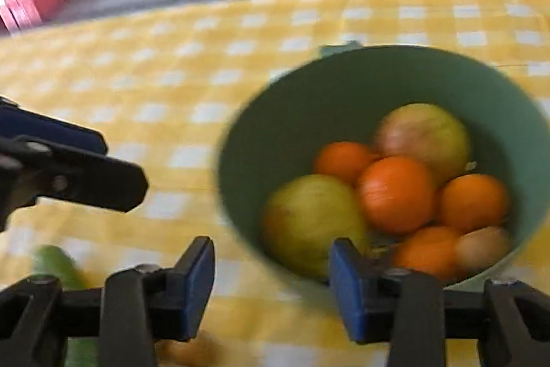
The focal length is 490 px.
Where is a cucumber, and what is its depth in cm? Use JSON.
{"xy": [52, 259], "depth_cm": 30.3}
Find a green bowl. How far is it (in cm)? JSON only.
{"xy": [339, 96], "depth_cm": 33.8}
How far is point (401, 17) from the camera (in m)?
0.51
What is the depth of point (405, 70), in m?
0.33
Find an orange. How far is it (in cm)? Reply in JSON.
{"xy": [397, 192], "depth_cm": 25.9}
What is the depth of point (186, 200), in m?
0.37
